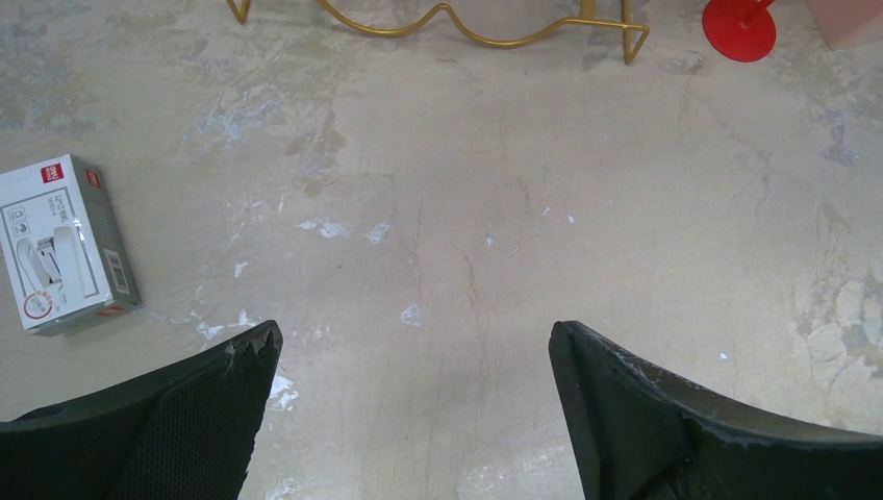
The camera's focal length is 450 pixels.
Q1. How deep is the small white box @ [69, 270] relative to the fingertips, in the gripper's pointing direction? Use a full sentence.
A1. The small white box lies ahead of the gripper tips, along the gripper axis, by 0.106 metres.

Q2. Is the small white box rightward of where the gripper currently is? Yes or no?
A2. no

